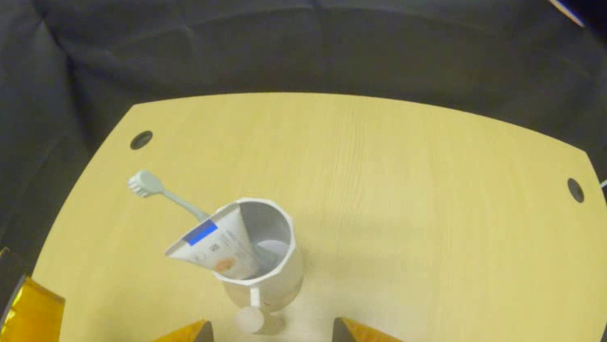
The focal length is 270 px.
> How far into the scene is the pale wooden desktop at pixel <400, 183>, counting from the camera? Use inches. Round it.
12 inches
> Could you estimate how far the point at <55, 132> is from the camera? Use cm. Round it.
54 centimeters
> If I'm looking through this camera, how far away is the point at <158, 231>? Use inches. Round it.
12 inches
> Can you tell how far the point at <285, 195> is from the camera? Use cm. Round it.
31 centimeters
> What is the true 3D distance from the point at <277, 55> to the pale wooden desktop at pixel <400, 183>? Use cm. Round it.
37 centimeters
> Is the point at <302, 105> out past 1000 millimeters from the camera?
No
